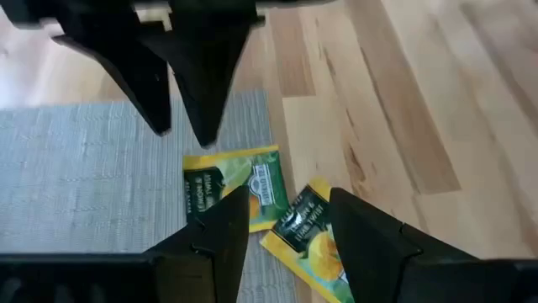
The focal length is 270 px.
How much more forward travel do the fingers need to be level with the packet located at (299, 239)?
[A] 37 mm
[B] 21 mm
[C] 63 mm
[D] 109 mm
C

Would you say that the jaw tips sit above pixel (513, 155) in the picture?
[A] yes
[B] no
B

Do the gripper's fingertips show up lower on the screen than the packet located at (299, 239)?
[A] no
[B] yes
A

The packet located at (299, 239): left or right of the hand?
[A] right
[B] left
A

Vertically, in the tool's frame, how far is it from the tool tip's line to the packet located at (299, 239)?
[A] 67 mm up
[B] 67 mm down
B

